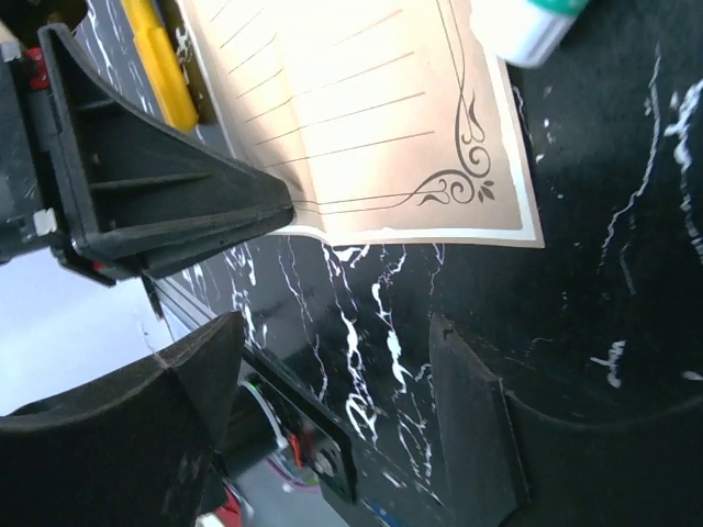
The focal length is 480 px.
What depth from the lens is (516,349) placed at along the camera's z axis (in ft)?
0.520

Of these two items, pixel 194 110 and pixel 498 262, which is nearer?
pixel 498 262

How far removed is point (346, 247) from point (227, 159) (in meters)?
0.066

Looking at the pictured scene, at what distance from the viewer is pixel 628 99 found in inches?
4.04

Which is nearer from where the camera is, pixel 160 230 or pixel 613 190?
pixel 613 190

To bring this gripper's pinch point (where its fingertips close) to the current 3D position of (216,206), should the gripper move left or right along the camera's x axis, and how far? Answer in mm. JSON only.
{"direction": "left", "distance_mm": 53}

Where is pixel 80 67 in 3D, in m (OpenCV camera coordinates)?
(-0.114, -0.082, 0.201)

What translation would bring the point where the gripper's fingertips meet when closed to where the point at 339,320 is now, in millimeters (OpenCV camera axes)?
(0, 10, 99)

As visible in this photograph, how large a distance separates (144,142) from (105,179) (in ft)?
0.075

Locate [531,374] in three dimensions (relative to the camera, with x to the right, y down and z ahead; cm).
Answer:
(3.5, 2.2, 9.2)

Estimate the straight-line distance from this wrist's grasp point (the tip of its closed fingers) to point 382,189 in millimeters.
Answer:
58

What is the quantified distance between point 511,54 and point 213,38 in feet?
0.579

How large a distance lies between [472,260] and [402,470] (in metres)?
0.157

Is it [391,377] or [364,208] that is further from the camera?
[391,377]

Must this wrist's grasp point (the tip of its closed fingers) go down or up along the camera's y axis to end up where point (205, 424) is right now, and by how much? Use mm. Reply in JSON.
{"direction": "down", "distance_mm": 19}

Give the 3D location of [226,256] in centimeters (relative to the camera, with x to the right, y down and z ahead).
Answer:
(-9.0, -0.5, 34.4)

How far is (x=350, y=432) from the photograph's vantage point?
30.2 cm

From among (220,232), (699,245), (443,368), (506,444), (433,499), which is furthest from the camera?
(433,499)

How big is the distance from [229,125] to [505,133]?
171 millimetres

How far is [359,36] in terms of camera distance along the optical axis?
0.155 m

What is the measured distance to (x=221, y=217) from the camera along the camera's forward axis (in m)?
0.205

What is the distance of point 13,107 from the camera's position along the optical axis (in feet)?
0.615

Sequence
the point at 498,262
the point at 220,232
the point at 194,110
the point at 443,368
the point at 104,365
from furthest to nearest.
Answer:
the point at 104,365, the point at 194,110, the point at 220,232, the point at 498,262, the point at 443,368

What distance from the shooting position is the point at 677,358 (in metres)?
0.117

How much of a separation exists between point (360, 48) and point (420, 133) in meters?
0.035

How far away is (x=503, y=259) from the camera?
147mm

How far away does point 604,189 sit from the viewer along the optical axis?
0.114m
